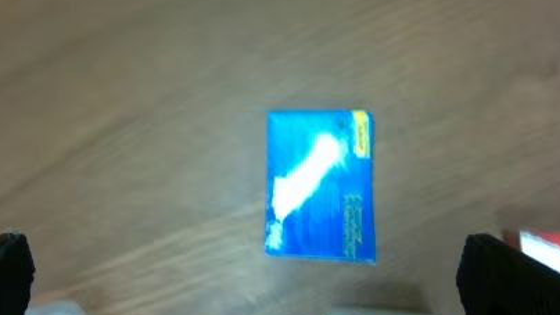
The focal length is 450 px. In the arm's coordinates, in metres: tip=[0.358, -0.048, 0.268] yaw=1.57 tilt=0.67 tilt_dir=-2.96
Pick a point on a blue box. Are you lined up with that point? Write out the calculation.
Blue box: at (320, 139)
Where the gripper would land if lowered vertically: (289, 216)
Offset right in the image ≈ 0.026 m
Offset up in the image ≈ 0.060 m
Image right, in the arm's axes = (cos(yaw), sin(yaw)) = (cos(1.57), sin(1.57)) = (0.001, 1.000)
Image up, in the arm's axes = (-sin(yaw), cos(yaw)) = (-1.000, 0.001)
Move = offset right × image right + offset up × image up = 0.026 × (0.001, 1.000) + 0.060 × (-1.000, 0.001) = (-0.060, 0.026) m
Target = tip + move = (0.358, -0.048) + (-0.060, 0.026) = (0.298, -0.022) m
Length of the move = √((-0.060)² + 0.026²) = 0.065 m
Lined up (within 0.02 m)? 0.065 ≥ 0.02, so no
